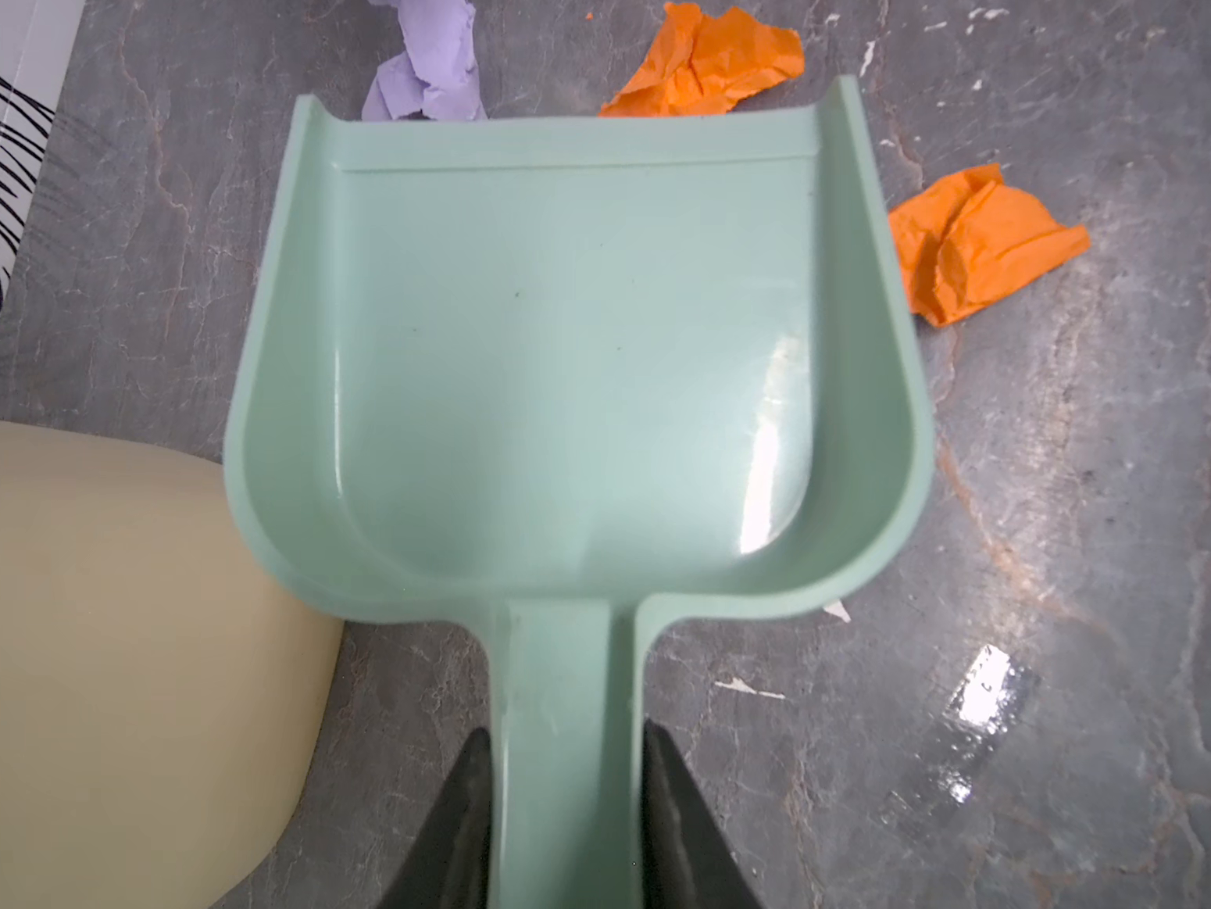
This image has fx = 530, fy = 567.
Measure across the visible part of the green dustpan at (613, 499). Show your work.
True size ~ 12.9 cm
Edge pixels: (233, 513), (927, 489)
Size in the image = sqrt((927 - 233)**2 + (513 - 489)**2) = 694 px
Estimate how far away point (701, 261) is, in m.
0.135
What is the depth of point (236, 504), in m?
0.101
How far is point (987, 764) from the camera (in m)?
0.181
